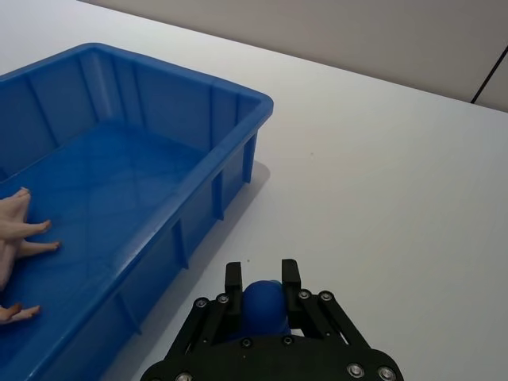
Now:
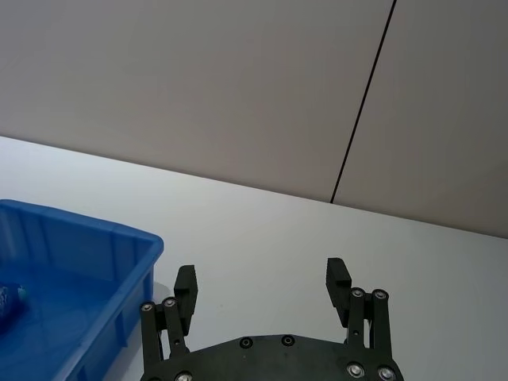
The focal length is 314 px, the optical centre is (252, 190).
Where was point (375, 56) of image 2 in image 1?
out of view
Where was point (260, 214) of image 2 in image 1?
[380, 106]
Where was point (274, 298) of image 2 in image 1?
[397, 200]
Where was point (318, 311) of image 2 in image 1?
[457, 224]
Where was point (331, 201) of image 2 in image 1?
[472, 101]
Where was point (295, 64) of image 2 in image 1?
out of view
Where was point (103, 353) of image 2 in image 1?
[198, 217]
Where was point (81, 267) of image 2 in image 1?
[174, 132]
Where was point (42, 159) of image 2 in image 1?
[137, 29]
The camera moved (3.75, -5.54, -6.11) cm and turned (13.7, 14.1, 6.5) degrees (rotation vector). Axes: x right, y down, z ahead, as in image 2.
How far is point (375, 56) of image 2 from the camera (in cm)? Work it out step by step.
In image 1: out of view, so can't triangulate
Depth ≈ 44.5 cm
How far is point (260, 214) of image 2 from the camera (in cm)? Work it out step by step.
In image 1: (380, 106)
Lens distortion: small
With the camera's turn undone = (380, 106) rotated by (-13.7, -14.1, -6.5) degrees = (288, 178)
Parallax in y = 178 - 214 = -36 px
Pixels from centre = 178 - 190 = -12 px
Depth = (focal length * move down - pixels from centre * move ahead) / parallax = (314 * (-5.54) - (-12) * (-6.11)) / (-36) = (-1739.56 - 73.32) / (-36) = -1812.88 / (-36) = 50.4 cm
